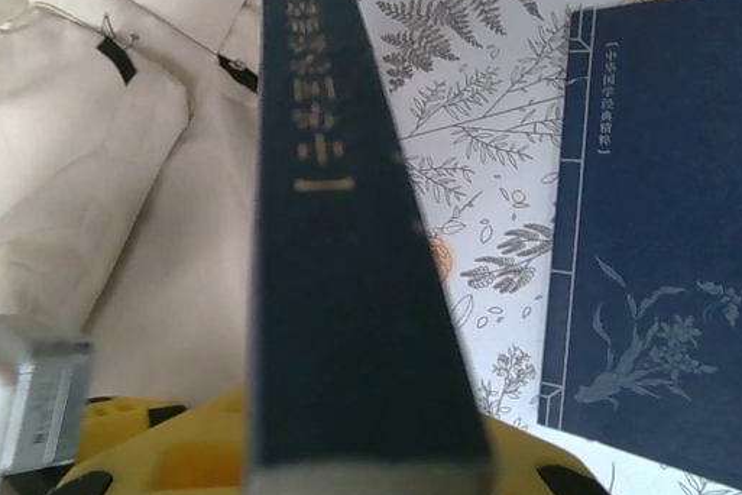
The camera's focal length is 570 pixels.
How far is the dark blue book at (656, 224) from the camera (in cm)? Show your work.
True span ≈ 18.4 cm
Opposite edges: (656, 2), (656, 459)
Apparent span = 459 - 2 = 457 px
Distance = focal length · true span / apparent span = 570 · 18.4 / 457 = 22.9 cm
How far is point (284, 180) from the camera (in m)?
0.062
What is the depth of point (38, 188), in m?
0.375
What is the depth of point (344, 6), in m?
0.087
